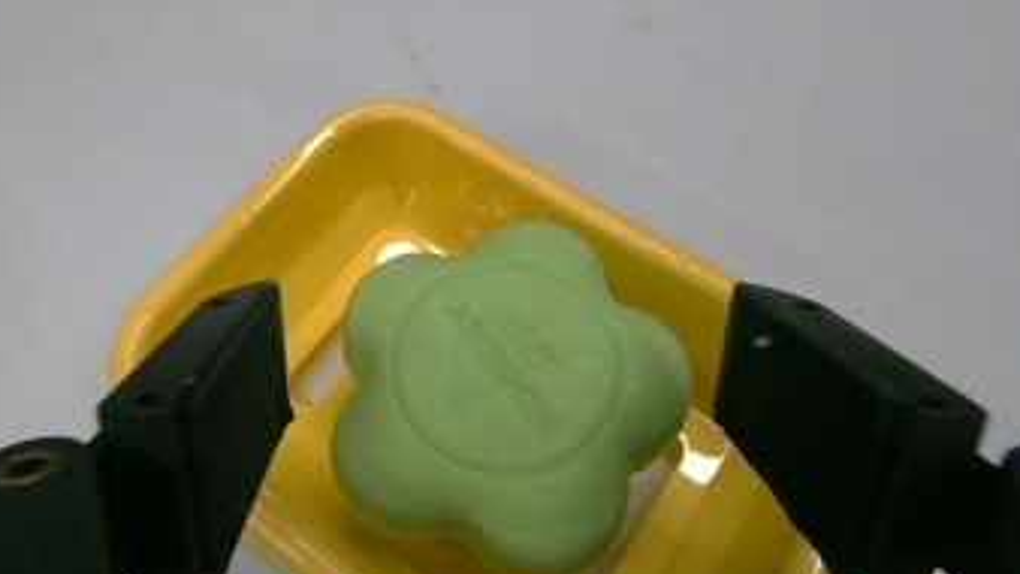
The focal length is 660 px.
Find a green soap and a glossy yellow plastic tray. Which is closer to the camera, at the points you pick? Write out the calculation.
Green soap: at (520, 400), depth ≈ 10.9 cm
Glossy yellow plastic tray: at (396, 185), depth ≈ 16.3 cm
Compare the depths: 10.9 < 16.3
Closer to the camera: green soap
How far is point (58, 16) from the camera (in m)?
0.22
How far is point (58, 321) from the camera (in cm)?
17.0
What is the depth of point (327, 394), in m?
0.15
